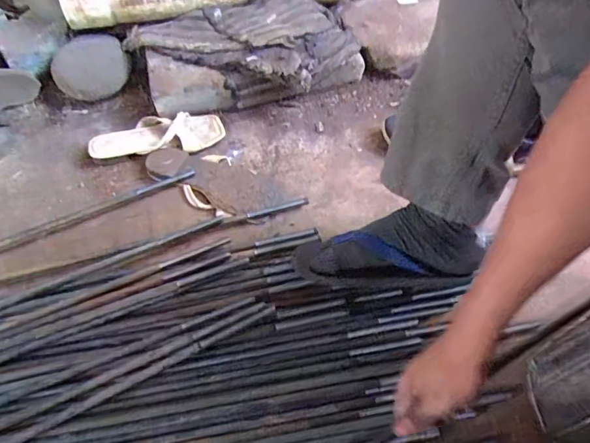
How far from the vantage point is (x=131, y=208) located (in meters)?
0.732

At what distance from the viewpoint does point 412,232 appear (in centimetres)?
57.9

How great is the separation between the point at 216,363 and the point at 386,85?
652 millimetres

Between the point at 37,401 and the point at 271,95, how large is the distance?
63.4cm

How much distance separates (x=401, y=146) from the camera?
0.519 metres

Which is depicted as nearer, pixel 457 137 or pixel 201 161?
pixel 457 137

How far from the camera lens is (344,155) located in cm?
79.3

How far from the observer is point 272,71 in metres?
0.814

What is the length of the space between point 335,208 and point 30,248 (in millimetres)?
501

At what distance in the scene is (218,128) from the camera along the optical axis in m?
0.826

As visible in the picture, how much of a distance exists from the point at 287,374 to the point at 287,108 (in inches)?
20.75

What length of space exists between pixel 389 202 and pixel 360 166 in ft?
0.309

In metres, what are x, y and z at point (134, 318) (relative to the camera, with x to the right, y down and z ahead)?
(-0.225, 0.135, 0.601)

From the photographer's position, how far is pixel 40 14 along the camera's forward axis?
0.918 meters

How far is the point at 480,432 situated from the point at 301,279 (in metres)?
0.294

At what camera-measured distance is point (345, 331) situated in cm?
59.6

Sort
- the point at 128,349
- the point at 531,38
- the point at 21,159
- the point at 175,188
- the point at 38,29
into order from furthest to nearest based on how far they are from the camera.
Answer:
1. the point at 38,29
2. the point at 21,159
3. the point at 175,188
4. the point at 128,349
5. the point at 531,38

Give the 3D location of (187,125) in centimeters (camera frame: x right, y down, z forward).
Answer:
(-20.6, -18.3, 82.5)

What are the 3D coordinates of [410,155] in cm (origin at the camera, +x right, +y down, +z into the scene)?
(13.8, -7.8, 51.4)

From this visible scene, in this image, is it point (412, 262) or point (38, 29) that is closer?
point (412, 262)

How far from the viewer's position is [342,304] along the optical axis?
61.6cm

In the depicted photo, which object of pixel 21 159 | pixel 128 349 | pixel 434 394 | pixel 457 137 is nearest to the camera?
pixel 434 394

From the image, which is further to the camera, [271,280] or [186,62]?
[186,62]
